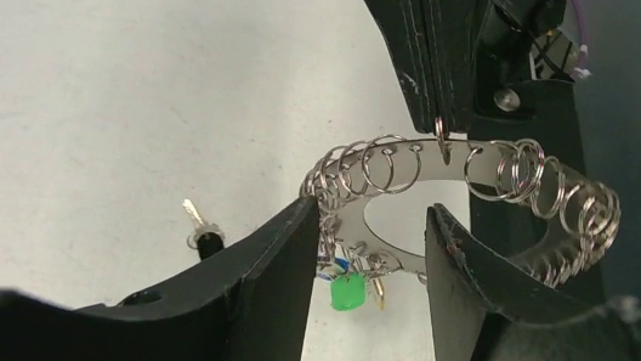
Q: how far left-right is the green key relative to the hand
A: 29mm left.
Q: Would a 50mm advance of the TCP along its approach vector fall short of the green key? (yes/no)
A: Yes.
